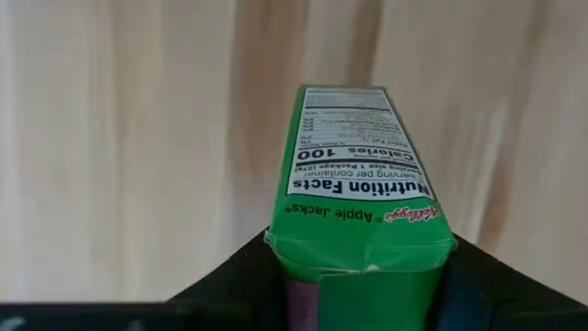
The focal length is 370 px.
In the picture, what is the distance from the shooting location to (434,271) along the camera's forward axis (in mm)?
73

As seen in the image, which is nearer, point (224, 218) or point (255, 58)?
point (255, 58)

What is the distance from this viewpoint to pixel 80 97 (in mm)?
242

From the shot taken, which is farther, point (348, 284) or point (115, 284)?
point (115, 284)

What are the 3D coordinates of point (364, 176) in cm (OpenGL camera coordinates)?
(1.7, -0.3, -8.8)

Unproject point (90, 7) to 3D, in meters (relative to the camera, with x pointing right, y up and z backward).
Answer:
(-0.121, 0.095, -0.230)

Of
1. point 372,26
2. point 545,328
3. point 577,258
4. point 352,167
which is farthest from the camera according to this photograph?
point 577,258

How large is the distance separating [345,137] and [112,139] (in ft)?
0.636

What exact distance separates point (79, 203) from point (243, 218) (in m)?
0.111

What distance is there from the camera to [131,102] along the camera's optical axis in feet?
0.789

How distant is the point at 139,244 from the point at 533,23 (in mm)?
290

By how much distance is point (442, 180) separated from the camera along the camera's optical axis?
0.235 meters

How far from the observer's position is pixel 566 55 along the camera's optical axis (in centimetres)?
21.2

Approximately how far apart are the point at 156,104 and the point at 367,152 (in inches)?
7.11

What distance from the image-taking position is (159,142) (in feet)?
0.802

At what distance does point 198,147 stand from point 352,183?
175mm

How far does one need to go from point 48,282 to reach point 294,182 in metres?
0.265

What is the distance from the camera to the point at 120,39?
23.3cm

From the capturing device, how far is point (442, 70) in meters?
0.220

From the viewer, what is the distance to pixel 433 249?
7.2 cm

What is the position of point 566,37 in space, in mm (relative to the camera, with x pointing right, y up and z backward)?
(165, 78, -210)

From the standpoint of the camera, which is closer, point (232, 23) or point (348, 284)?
point (348, 284)

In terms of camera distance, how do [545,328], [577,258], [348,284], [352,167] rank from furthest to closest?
1. [577,258]
2. [352,167]
3. [348,284]
4. [545,328]
